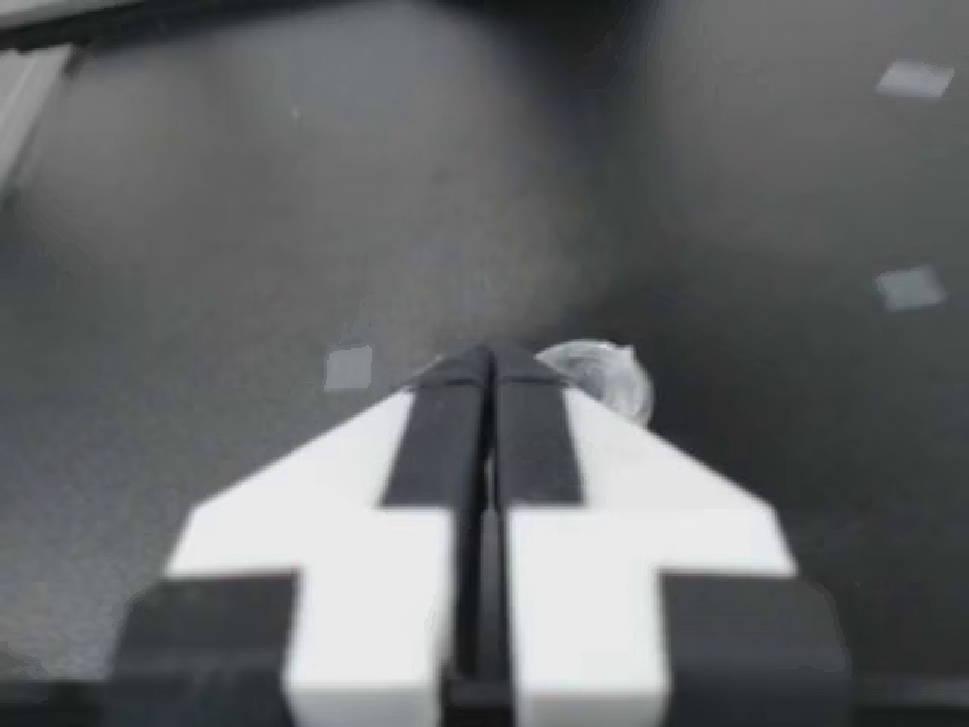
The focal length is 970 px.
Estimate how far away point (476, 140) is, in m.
0.473
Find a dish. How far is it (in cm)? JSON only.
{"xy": [604, 371], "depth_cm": 34.8}
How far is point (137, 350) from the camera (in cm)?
41.9
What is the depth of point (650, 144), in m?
0.443
